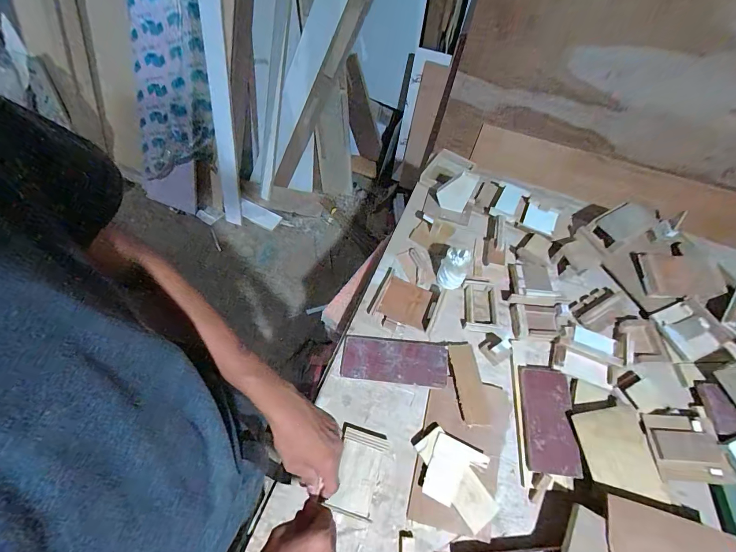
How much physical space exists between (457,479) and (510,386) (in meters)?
0.220

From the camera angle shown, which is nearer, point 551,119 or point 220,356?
point 220,356

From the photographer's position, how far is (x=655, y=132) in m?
1.294

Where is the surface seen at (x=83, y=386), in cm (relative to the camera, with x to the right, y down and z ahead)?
(-17.6, 6.8, 21.4)

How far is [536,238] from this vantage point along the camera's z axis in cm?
91.0

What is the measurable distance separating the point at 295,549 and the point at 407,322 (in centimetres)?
49.0

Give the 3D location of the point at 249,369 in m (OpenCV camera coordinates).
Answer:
(-0.149, 0.117, 0.435)

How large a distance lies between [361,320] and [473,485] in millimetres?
388

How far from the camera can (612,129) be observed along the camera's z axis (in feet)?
4.321

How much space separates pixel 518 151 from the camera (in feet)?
4.778

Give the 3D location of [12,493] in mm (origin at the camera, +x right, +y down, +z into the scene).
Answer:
(-174, 106, 170)

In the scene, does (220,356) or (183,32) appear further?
(183,32)

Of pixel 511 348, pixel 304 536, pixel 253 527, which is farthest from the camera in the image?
pixel 511 348

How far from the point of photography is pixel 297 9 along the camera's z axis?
5.456 feet

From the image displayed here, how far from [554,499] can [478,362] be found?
277 millimetres

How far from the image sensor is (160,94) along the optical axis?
1.724 m

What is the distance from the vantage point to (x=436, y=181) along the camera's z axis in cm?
101.3

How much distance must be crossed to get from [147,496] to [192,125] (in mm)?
1893

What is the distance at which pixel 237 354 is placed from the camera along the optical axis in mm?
436

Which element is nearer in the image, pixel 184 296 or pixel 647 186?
pixel 184 296

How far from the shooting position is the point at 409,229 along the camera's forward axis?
95.4cm

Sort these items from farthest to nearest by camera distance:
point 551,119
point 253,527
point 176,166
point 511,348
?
point 176,166
point 551,119
point 511,348
point 253,527

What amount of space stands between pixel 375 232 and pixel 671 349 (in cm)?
131.3
